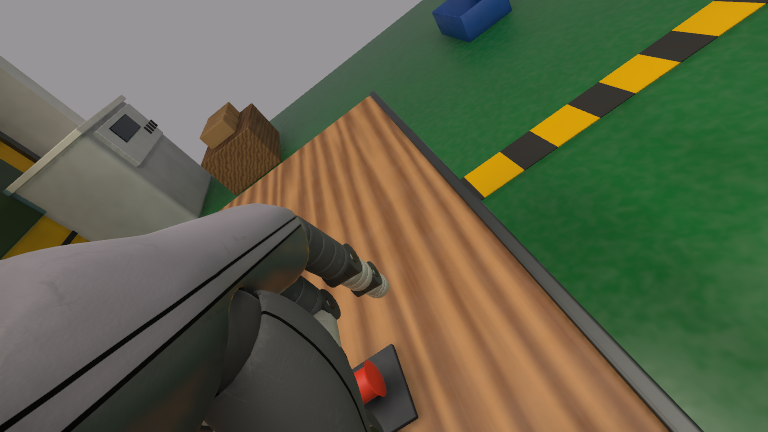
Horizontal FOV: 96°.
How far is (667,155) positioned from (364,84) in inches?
114.38

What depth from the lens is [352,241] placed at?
680mm

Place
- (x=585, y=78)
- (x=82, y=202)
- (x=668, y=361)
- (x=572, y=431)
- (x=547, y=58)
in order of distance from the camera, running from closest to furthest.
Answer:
1. (x=572, y=431)
2. (x=668, y=361)
3. (x=585, y=78)
4. (x=547, y=58)
5. (x=82, y=202)

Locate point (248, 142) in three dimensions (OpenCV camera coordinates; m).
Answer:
(-1.293, -0.701, 3.338)

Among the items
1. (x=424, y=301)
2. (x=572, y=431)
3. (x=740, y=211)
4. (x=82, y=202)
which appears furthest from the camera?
(x=82, y=202)

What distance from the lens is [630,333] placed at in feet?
3.317

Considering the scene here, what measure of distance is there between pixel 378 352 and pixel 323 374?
0.426m

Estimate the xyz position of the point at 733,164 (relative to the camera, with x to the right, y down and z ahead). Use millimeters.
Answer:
(1152, -170, 1153)

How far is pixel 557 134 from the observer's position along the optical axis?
1.664 metres

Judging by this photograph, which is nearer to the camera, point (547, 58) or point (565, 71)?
point (565, 71)

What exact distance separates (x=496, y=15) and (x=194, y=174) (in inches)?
142.55

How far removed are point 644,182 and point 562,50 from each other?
1.199 meters

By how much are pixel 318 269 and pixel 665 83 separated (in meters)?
1.951

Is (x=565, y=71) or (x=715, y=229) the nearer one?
(x=715, y=229)

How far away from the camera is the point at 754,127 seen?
46.96 inches

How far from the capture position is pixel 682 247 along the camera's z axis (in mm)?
1079

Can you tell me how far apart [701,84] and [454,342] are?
1697 mm

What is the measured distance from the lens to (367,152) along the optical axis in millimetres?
885

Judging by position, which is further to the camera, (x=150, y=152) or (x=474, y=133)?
(x=150, y=152)

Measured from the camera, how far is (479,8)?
2760 mm

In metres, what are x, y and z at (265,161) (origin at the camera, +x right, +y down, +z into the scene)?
(-1.179, -0.542, 3.481)

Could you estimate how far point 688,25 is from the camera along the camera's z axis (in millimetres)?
1653

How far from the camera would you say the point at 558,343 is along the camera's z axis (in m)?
0.369
